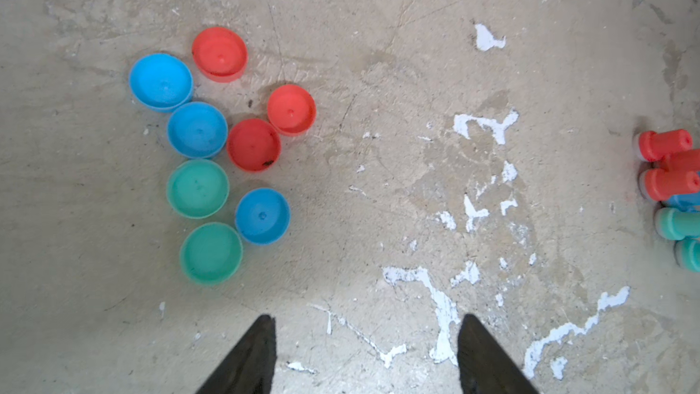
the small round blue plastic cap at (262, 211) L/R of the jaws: left
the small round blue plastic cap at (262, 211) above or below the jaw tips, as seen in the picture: above
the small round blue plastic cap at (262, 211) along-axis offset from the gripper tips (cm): 6.9
